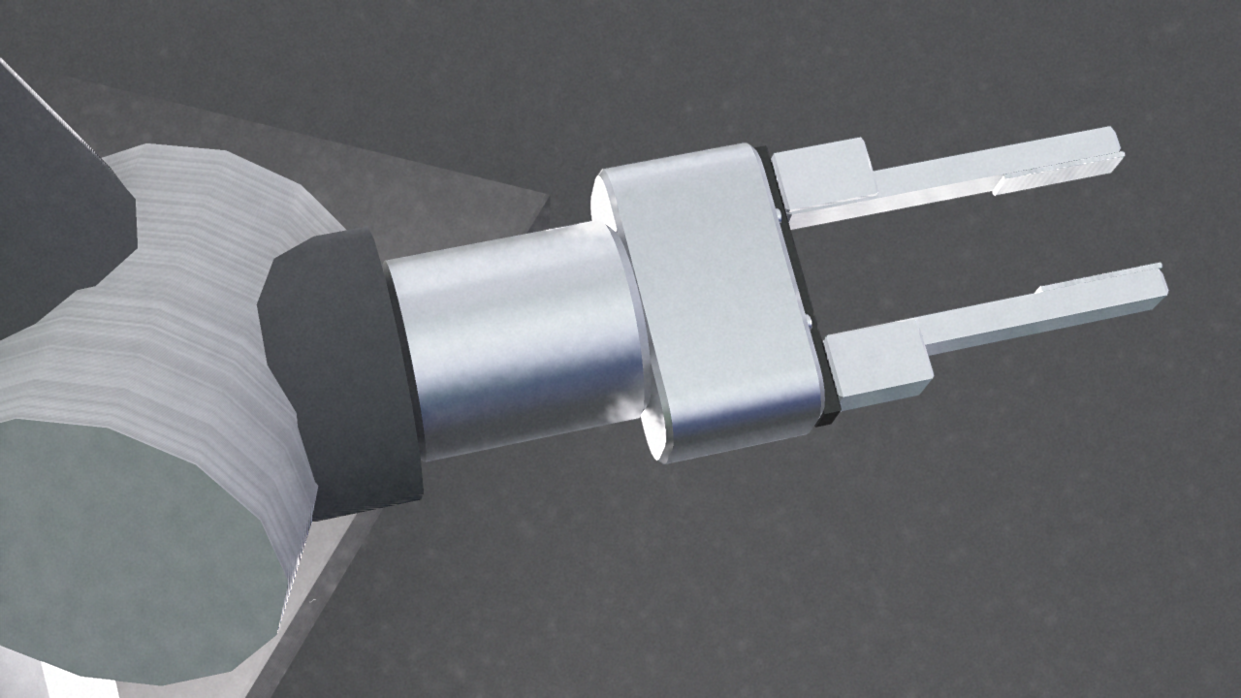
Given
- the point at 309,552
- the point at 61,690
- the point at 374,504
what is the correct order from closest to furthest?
the point at 374,504 < the point at 61,690 < the point at 309,552

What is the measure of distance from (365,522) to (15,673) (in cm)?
24.4

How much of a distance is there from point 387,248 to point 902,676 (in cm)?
109.9

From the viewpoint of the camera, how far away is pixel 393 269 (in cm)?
60.1

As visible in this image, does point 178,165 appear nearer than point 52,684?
Yes

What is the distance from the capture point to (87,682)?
0.94 metres

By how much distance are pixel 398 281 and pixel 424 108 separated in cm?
226.8

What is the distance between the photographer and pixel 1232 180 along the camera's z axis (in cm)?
276.7

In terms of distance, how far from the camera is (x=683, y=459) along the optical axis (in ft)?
2.04

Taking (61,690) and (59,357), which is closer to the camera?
(59,357)

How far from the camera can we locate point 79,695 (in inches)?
36.69

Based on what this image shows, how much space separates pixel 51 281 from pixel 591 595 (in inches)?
66.25

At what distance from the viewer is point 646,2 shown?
3.03 m

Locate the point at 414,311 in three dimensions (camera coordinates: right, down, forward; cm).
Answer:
(-5.8, -1.0, 58.9)

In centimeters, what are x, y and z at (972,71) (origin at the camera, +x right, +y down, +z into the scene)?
(49.1, -38.7, 293.2)

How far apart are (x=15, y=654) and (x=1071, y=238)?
199.8 cm

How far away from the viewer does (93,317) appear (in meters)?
0.56

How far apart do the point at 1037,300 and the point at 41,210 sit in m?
0.29

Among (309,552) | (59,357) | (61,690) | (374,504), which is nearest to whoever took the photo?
(59,357)

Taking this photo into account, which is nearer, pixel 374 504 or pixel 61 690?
pixel 374 504

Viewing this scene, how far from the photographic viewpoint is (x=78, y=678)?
93.9cm

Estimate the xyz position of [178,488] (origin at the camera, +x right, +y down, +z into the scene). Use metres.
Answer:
(-0.113, 0.036, 0.537)

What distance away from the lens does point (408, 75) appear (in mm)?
2888
